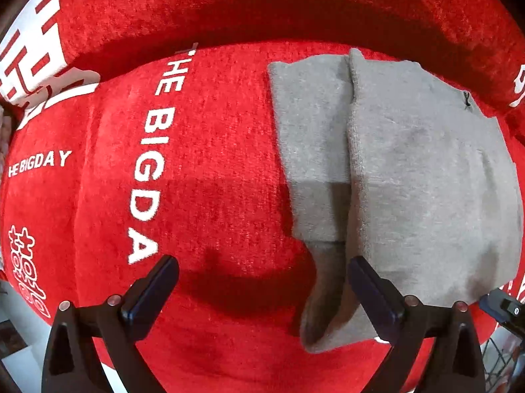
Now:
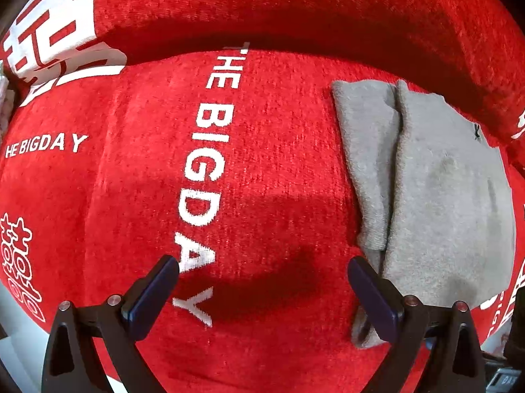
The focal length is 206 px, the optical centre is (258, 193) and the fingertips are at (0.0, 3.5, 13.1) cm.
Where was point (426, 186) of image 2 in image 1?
[386, 163]
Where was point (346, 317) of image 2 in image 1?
[289, 312]
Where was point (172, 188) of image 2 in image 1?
[126, 189]
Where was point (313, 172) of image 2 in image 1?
[243, 161]
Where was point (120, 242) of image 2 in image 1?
[95, 241]
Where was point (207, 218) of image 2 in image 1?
[150, 214]
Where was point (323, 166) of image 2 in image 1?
[255, 154]
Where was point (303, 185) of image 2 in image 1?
[232, 175]
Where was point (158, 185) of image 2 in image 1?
[116, 188]
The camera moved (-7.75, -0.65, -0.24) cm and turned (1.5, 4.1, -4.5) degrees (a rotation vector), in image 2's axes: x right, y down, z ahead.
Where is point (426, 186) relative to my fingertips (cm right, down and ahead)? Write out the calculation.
Match in image 1: (386, 163)
Lens distortion: too large to triangulate
Depth ≈ 17.1 cm
Right of the camera ≈ 18.5 cm
Down from the camera ≈ -0.7 cm
From the fingertips = (right, down, depth) - fingertips = (18.5, -0.7, 17.1) - (0.0, 3.5, 13.1) = (18.5, -4.2, 4.0) cm
Between the fingers? no
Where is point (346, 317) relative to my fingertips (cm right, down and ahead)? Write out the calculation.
Match in image 1: (289, 312)
Lens distortion: too large to triangulate
Depth ≈ 15.7 cm
Right of the camera ≈ 8.3 cm
Down from the camera ≈ 11.8 cm
From the fingertips = (right, down, depth) - fingertips = (8.3, 11.8, 15.7) - (0.0, 3.5, 13.1) = (8.3, 8.3, 2.6) cm
Between the fingers? no
